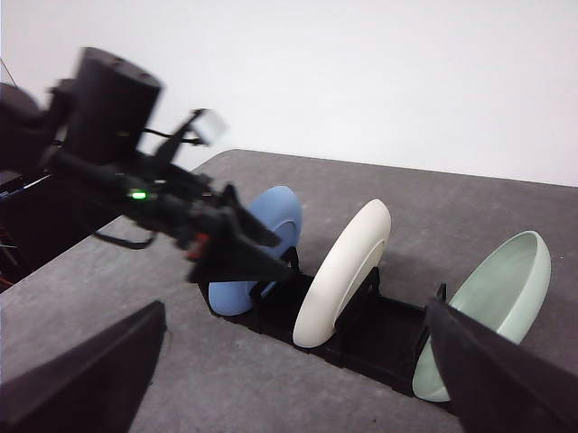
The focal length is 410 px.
Q: Would you say the point at (526, 283) lies more than 100 mm from where the camera is? Return JSON.
A: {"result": true}
Q: Which is at less depth: the point at (17, 320) or the point at (175, 100)? Return JSON.
A: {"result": "point at (17, 320)"}
Q: The point at (307, 37): more than 500 mm from the lens or not? Return JSON.
A: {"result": true}
Q: Any idea how far the point at (17, 320) is from the point at (307, 37) (millimetres)? Return JSON.
A: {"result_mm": 766}
Q: Farther one, the point at (115, 346) or the point at (543, 286)? Return JSON.
A: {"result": "point at (543, 286)"}
Q: Tell me how far into the scene the point at (53, 205) sits, measured from the camera. In millimetres, please. Return JSON.
A: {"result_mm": 1628}
Q: I'd like to know the distance between the point at (543, 286) and the point at (115, 346). In millimetres, please. Return JSON.
A: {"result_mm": 348}
